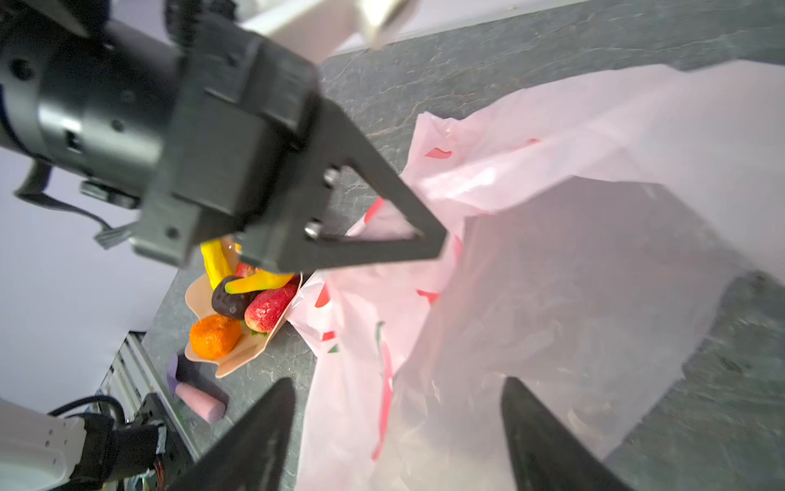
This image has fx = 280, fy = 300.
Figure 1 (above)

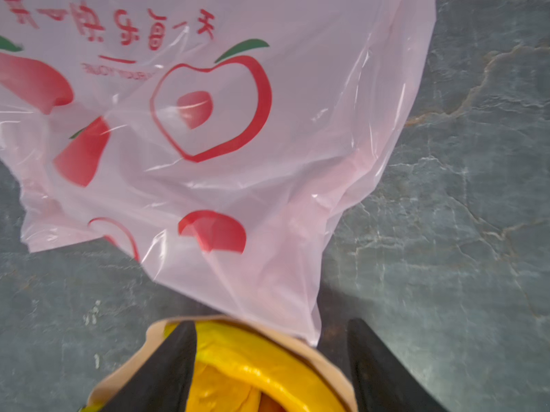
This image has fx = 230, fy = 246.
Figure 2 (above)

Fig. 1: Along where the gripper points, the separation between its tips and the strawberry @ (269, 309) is 8.0 inches.
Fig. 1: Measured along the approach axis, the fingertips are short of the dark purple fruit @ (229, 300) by 8.6 inches.
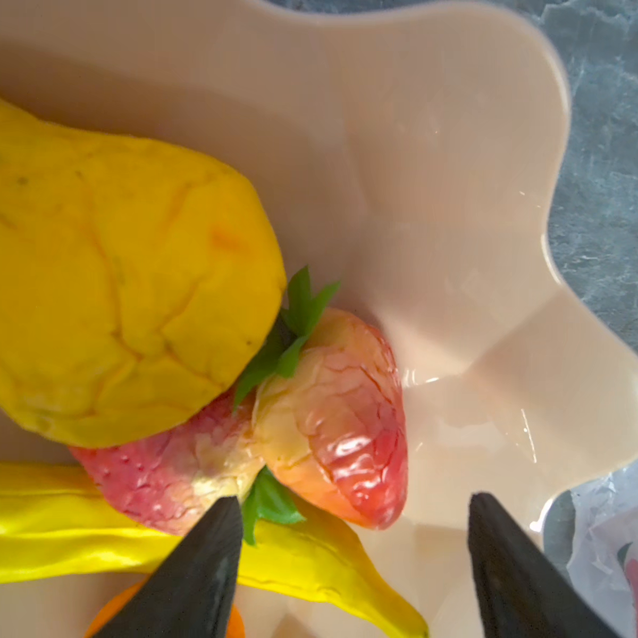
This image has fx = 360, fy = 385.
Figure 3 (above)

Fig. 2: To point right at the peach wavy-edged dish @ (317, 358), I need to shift 1.4 inches right and 2.8 inches down.
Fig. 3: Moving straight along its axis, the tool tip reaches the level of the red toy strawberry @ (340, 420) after 0.3 inches.
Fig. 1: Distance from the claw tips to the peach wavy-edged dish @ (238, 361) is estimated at 13.3 inches.
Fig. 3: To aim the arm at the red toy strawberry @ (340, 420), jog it 0.0 inches left and 0.9 inches up.
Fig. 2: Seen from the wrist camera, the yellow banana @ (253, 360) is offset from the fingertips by 0.3 inches left.
